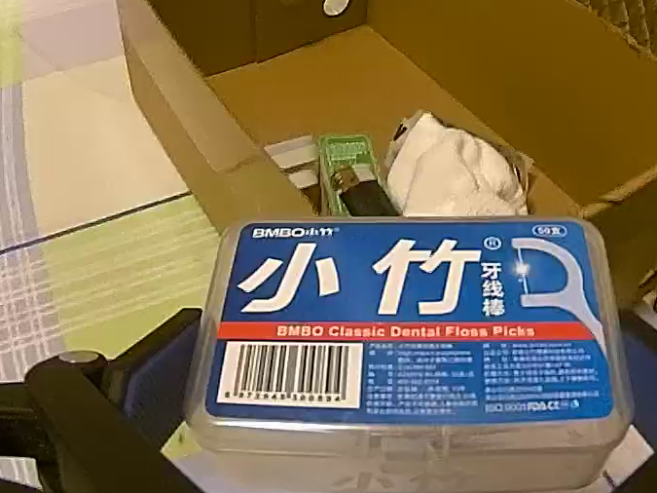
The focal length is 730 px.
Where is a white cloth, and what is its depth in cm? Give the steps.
Pixel: (440, 170)
Edges: (390, 164), (508, 164)
Size in the image = 508 − 390 = 118 px
Actual size ≈ 6.6 cm
Distance from the camera = focal length × actual size ÷ size in the image = 730 × 6.6 ÷ 118 = 40.8 cm
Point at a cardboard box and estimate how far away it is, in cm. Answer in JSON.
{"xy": [343, 11], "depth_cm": 58.7}
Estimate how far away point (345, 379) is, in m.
0.12
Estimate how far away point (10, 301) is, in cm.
37.1
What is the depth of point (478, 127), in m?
0.53
